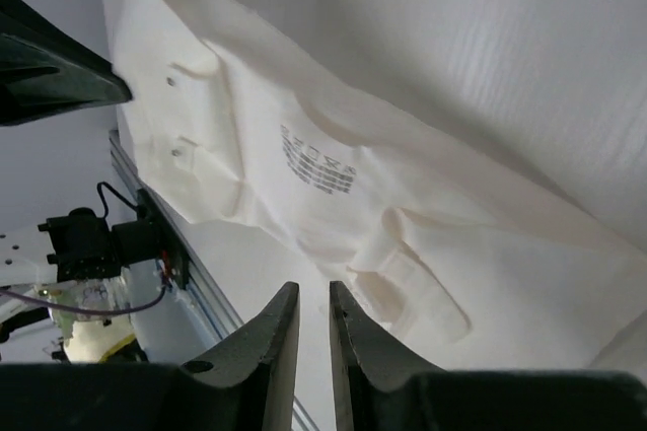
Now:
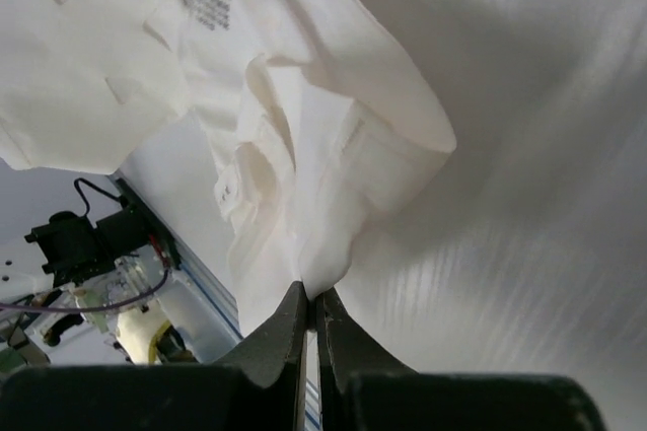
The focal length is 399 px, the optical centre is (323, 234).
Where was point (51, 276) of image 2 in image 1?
[54, 267]
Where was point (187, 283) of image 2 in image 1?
[190, 304]
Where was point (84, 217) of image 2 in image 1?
[102, 219]
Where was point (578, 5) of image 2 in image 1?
out of view
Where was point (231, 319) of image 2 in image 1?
hidden
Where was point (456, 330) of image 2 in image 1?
hidden
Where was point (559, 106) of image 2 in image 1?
out of view
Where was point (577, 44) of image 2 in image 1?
out of view
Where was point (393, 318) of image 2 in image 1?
hidden
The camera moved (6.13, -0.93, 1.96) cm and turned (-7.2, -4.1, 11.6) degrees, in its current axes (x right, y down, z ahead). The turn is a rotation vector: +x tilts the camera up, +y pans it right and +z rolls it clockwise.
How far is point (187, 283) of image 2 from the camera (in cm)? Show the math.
Same point in image 1: (190, 304)
Lens distortion: small
With the camera's turn undone = (190, 304) rotated by (7.2, 4.1, -11.6) degrees = (234, 274)
Shift in x = 234 − 187 = 47 px
Pixels from centre = 234 − 323 = -89 px
Depth = (focal length × move right − pixels from centre × move ahead) ÷ shift = (399 × 6.13 − (-89) × 1.96) ÷ 47 = (2445.87 − (-174.44)) ÷ 47 = 2620.31 ÷ 47 = 55.8 cm
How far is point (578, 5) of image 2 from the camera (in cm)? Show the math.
Same point in image 1: out of view, so can't triangulate
Depth ≈ 7.8 cm
